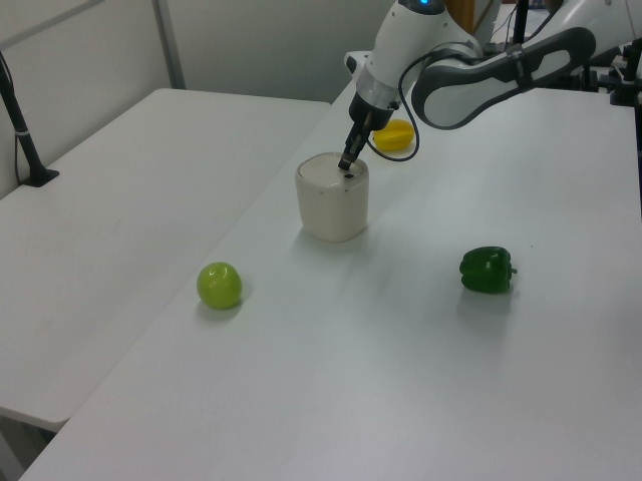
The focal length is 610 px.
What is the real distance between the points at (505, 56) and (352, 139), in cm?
32.0
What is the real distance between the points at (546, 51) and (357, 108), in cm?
32.9
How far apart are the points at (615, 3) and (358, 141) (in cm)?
44.6
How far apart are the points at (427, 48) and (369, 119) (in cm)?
16.1
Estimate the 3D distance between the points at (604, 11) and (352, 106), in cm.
41.5
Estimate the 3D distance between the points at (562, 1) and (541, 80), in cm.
11.1
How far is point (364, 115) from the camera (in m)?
1.052
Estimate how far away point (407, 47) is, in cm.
93.5
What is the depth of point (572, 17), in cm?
82.6
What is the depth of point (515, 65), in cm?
85.1
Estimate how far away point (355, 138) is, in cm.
108.5
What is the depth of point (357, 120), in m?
1.065
